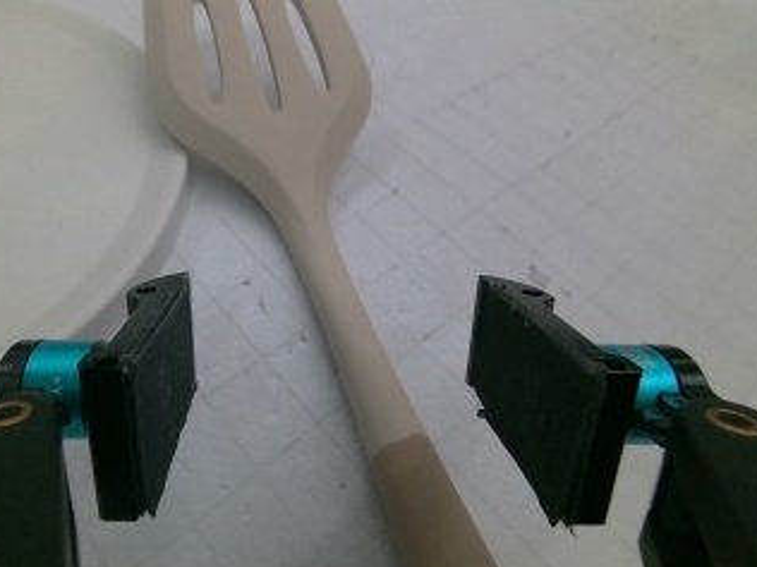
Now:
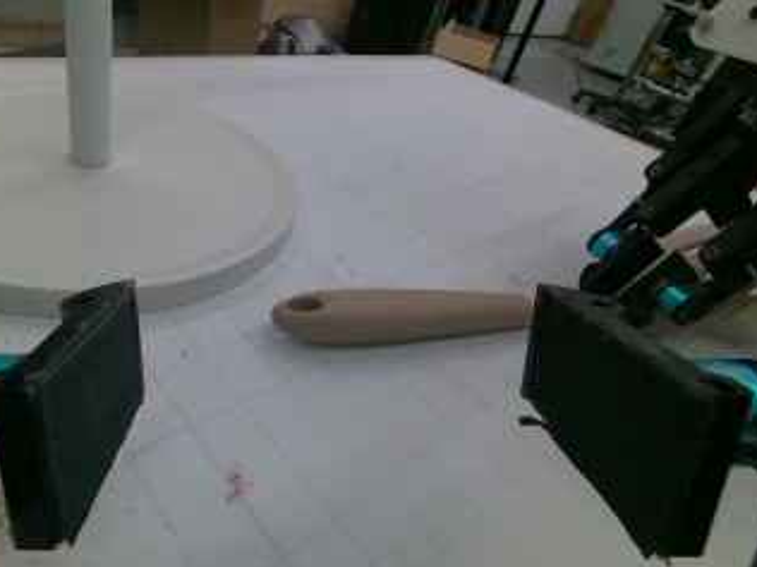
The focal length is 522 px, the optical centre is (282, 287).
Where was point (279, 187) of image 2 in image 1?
[157, 157]
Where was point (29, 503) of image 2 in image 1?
on the gripper
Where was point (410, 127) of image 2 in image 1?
out of view
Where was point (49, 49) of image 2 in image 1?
out of view
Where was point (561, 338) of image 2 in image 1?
on the gripper
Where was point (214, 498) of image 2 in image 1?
out of view
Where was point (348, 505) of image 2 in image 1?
out of view
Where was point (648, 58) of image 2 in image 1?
out of view
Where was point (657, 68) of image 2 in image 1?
out of view
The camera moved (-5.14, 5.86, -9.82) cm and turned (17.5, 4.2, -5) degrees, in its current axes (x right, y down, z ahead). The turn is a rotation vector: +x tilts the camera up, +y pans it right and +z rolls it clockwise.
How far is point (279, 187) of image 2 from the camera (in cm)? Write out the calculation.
In image 1: (157, 157)
Lens distortion: small
Without the rotation = (157, 157) rotated by (-17.5, -4.2, 5) degrees = (125, 306)
Shift in x = 125 - 279 = -154 px
Pixels from centre = 125 - 282 = -157 px
Depth = (focal length * move right - pixels from centre * move ahead) / shift = (522 * (-5.14) - (-157) * (-9.82)) / (-154) = (-2683.08 - 1541.74) / (-154) = -4224.82 / (-154) = 27.4 cm
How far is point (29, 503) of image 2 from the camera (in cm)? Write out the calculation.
In image 1: it moves with the camera, so can't triangulate
Depth ~ 6.7 cm
